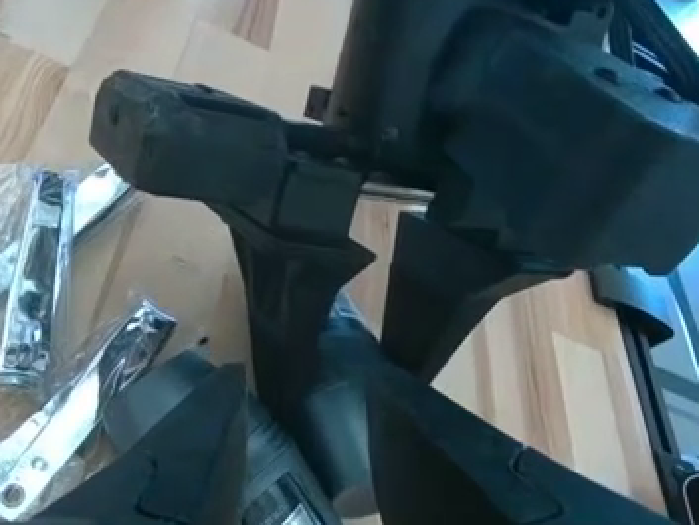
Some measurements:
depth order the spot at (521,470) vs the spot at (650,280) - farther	spot at (650,280)
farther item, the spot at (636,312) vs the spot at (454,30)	spot at (636,312)
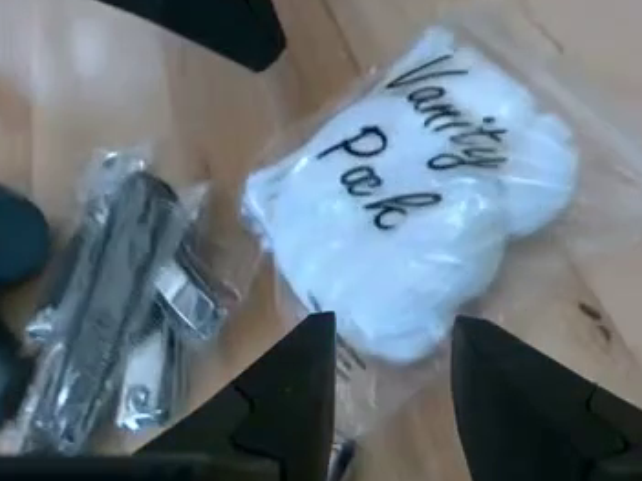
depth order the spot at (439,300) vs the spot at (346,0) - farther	spot at (346,0)
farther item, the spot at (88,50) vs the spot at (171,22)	spot at (88,50)
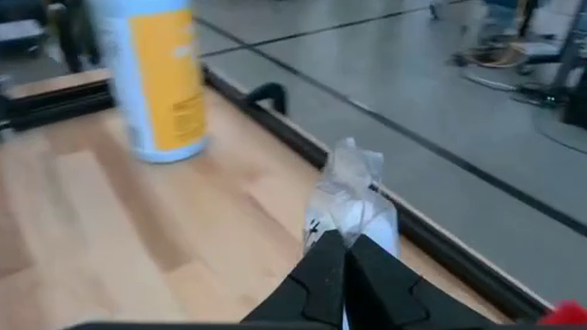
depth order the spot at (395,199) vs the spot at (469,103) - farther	spot at (469,103)
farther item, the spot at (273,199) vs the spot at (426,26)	spot at (426,26)
